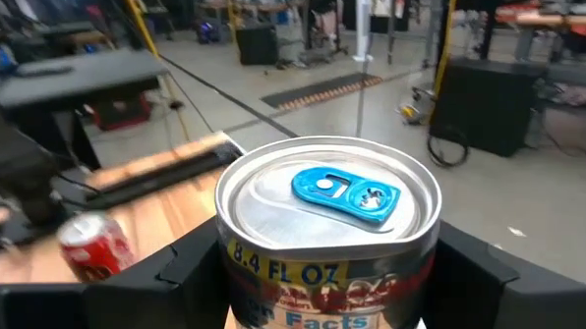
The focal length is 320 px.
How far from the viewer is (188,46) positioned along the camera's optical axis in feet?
19.892

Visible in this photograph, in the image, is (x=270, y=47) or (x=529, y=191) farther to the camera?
(x=270, y=47)

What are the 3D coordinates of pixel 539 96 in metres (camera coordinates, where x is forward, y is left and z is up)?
(2.220, -1.726, 0.475)

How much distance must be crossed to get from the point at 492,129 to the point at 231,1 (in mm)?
4353

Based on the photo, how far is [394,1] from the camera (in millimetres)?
4524

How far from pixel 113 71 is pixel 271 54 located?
4023 millimetres

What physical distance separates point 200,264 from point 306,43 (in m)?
5.390

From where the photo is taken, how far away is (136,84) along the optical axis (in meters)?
0.951

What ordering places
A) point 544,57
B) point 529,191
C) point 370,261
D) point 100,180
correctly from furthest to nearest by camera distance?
1. point 544,57
2. point 529,191
3. point 100,180
4. point 370,261

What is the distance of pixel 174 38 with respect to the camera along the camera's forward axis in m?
6.187

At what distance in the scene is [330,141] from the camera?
0.313 feet

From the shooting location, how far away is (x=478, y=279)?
0.064 meters

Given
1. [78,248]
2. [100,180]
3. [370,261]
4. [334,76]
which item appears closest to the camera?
[370,261]

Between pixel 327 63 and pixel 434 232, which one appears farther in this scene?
pixel 327 63

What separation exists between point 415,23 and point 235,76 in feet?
9.372

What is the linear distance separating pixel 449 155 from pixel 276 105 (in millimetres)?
1842

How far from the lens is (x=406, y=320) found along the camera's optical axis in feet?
0.239

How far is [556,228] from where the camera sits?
1607 millimetres

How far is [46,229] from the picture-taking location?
550 mm

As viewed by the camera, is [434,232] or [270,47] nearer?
[434,232]

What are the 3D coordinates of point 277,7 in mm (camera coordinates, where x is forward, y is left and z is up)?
(4911, 235, 2436)

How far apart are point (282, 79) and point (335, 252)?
14.346ft

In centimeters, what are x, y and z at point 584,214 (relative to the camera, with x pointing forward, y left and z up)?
(166.8, -152.8, -26.3)
